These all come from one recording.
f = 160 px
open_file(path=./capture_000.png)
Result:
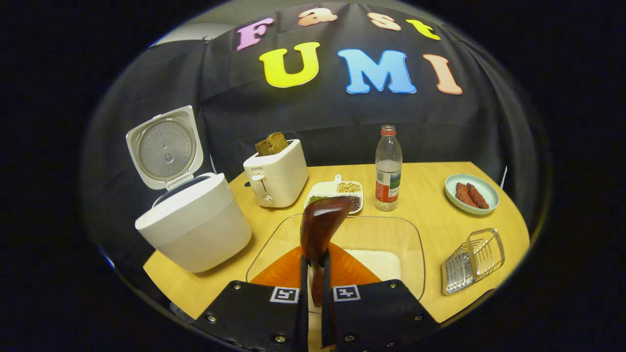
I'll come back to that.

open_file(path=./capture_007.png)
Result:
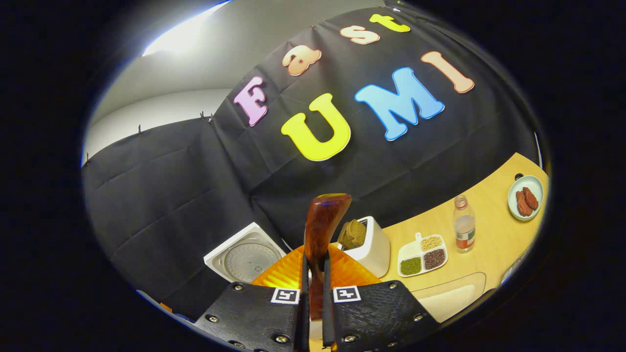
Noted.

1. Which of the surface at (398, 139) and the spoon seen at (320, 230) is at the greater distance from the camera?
the surface at (398, 139)
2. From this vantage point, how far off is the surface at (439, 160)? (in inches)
22.4 in
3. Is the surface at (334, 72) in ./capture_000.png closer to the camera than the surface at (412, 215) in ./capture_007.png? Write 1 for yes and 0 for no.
1
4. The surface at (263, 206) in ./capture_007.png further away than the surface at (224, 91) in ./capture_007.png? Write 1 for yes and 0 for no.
0
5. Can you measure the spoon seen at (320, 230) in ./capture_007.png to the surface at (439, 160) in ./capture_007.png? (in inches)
30.1 in
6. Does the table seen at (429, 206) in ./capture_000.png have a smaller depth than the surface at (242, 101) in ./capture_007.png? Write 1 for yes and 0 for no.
1
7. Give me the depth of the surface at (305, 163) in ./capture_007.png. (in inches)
34.7 in
